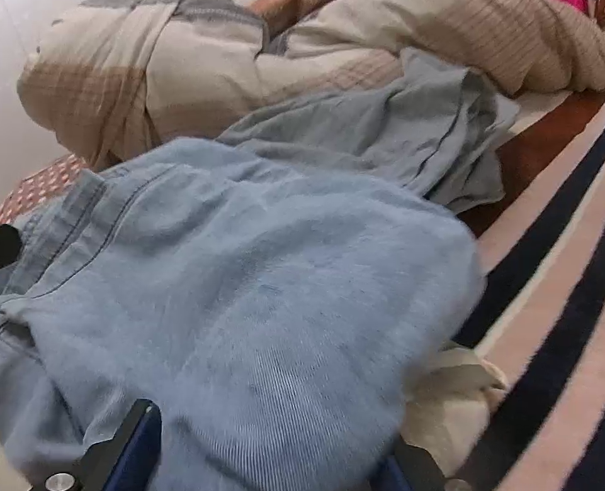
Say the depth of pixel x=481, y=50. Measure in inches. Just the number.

18.6

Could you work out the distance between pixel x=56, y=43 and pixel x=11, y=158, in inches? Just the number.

61.7

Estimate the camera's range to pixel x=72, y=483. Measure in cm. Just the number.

5.8

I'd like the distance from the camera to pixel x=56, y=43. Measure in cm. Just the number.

44.5

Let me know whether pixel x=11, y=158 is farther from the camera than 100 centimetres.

Yep.

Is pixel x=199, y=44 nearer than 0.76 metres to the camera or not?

Yep.

